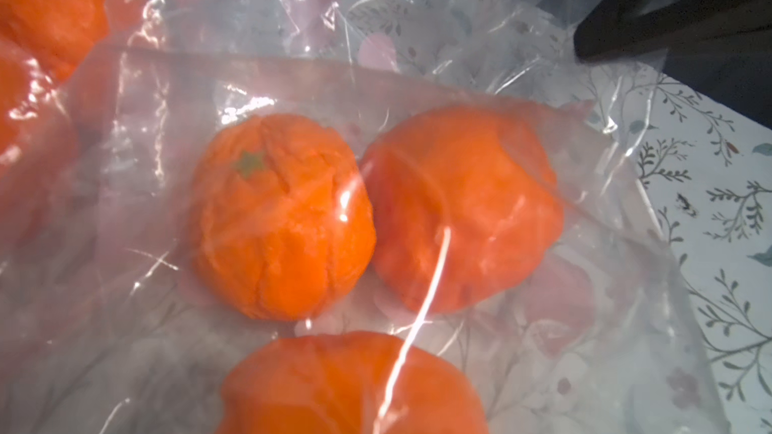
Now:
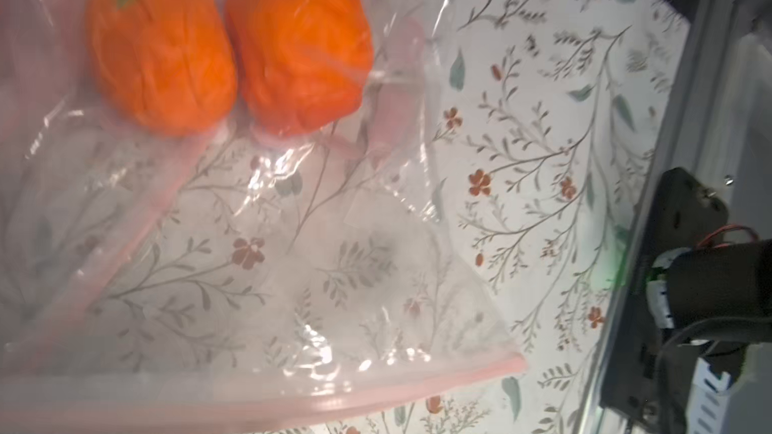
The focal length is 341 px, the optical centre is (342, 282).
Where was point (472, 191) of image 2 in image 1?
[677, 402]
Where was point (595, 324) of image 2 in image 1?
out of view
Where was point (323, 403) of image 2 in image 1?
out of view
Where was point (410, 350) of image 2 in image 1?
out of view
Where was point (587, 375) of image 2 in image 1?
out of view
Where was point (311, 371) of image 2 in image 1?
out of view
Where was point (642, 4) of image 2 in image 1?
out of view
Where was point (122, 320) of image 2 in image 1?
out of view
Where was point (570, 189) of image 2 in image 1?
out of view
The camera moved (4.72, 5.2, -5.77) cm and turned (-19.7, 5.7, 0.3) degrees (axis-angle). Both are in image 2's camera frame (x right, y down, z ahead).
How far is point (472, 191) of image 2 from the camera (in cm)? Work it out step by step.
Match in image 1: (677, 402)
Lens distortion: small
Corrected for the turn = (677, 402) rotated by (19.7, -5.7, -0.3) degrees = (602, 274)
Disparity in x = 602 − 472 = 130 px
Pixels from centre = 602 − 342 = 260 px
Depth = (focal length × move right − pixels from centre × move ahead) / disparity = (341 × 4.72 − 260 × (-5.77)) / 130 = (1609.52 − (-1500.2)) / 130 = 3109.72 / 130 = 23.9 cm
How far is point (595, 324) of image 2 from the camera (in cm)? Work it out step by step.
Match in image 1: out of view, so can't triangulate
Estimated depth ≈ 25.4 cm
